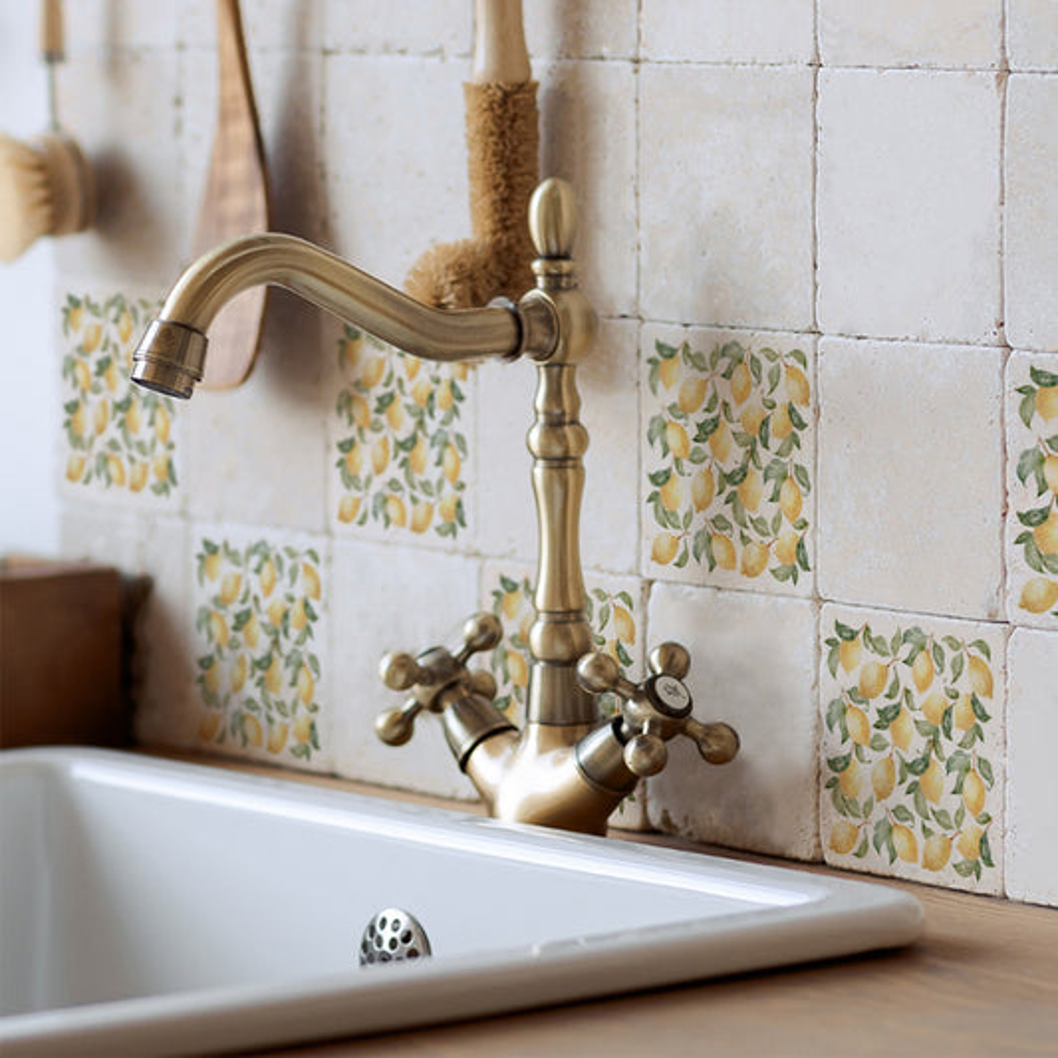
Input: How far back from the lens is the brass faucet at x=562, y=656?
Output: approx. 151.4 centimeters
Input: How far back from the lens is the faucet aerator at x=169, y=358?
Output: approx. 136.5 centimeters
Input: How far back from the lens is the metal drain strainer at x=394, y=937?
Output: approx. 146.4 centimeters
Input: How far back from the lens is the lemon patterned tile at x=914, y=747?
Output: approx. 145.5 centimeters
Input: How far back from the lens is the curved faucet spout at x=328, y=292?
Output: approx. 142.6 centimeters
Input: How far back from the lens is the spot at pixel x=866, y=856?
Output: approx. 147.6 centimeters
